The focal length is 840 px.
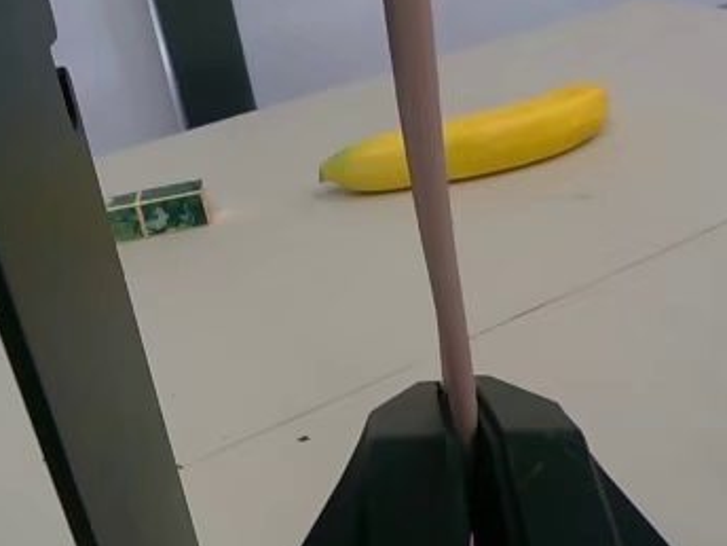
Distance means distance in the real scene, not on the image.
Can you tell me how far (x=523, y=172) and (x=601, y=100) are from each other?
0.223ft

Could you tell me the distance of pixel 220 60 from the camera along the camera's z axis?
76.6cm

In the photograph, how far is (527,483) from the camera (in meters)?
0.07

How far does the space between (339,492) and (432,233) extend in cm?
2.6

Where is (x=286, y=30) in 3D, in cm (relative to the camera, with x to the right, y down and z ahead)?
(-7.1, -22.3, 78.6)

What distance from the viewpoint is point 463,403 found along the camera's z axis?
0.266 feet

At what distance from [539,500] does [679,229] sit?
0.35 m

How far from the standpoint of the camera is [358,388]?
0.32 m

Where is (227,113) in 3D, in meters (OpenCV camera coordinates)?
(-0.125, -0.146, 0.783)

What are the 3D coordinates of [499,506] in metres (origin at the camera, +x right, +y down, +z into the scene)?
(0.012, 0.020, 0.069)

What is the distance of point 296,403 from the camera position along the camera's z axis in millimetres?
319

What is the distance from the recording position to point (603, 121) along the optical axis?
1.613 ft

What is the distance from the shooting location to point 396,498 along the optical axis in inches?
2.71

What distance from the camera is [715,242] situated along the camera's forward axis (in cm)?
37.0

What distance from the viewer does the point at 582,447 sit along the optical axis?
0.240ft
